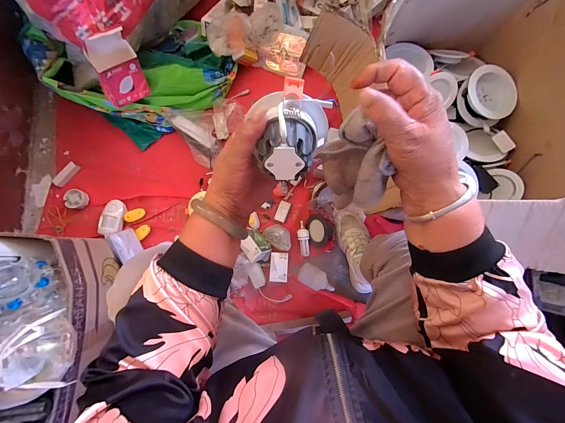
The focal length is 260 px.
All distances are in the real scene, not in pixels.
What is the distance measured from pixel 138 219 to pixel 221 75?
509mm

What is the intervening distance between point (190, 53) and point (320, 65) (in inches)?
17.09

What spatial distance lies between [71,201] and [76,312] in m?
0.407

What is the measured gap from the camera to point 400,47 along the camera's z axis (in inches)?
27.57

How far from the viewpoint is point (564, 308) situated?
2.334ft

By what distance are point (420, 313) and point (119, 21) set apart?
35.44 inches

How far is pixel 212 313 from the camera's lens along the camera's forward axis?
0.290m

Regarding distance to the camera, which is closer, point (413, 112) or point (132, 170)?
point (413, 112)

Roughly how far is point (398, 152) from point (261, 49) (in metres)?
0.797

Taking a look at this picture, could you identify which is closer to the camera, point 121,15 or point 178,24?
point 121,15

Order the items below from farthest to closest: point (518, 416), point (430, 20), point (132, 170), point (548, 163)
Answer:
point (132, 170), point (430, 20), point (548, 163), point (518, 416)

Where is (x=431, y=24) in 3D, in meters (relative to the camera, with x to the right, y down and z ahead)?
(0.368, -0.462, 0.651)

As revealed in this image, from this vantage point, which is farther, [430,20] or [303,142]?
[430,20]

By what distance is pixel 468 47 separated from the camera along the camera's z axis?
2.547 ft

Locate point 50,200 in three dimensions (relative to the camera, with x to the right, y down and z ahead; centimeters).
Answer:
(-71.3, -3.2, 81.2)

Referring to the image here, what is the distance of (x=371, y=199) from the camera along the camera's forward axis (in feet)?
0.904

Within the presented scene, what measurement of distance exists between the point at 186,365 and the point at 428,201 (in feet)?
0.928

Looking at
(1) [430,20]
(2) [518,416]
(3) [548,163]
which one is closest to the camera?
(2) [518,416]

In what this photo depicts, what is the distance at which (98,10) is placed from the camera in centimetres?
63.2

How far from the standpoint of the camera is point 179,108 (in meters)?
0.816

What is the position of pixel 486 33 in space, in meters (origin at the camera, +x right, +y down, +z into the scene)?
(0.553, -0.482, 0.715)

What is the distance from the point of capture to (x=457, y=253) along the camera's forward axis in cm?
25.0

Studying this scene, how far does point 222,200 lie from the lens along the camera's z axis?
280 millimetres
